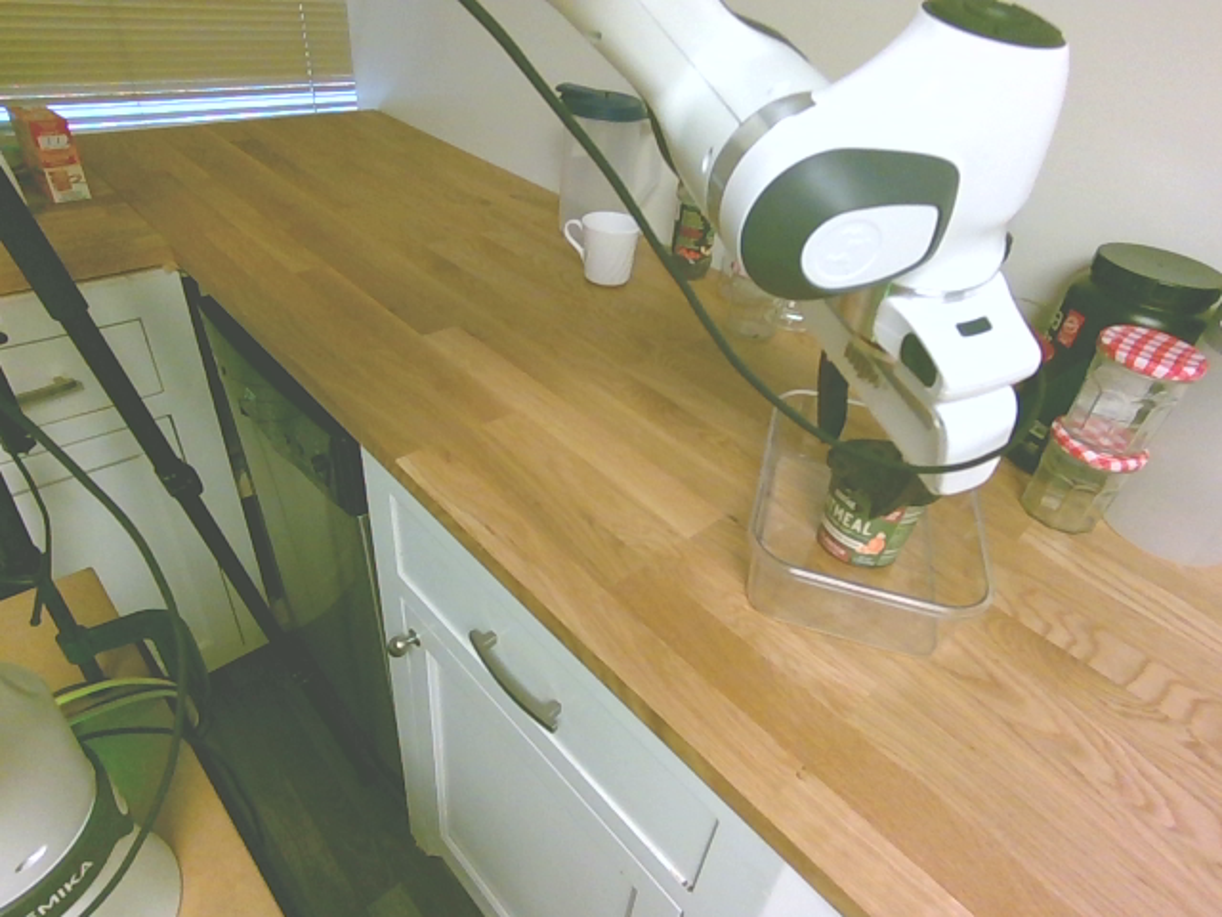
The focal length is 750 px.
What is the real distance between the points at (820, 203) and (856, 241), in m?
0.031
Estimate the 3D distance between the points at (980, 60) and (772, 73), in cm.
9.7
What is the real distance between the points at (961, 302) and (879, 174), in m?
0.123
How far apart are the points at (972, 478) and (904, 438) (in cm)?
5.1
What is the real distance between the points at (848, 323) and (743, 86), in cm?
19.7
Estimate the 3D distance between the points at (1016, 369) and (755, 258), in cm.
16.7
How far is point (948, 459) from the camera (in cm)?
44.6
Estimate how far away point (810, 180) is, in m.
0.338
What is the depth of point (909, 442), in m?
0.487
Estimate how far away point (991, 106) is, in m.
0.341
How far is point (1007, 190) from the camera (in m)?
0.373
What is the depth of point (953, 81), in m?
0.335
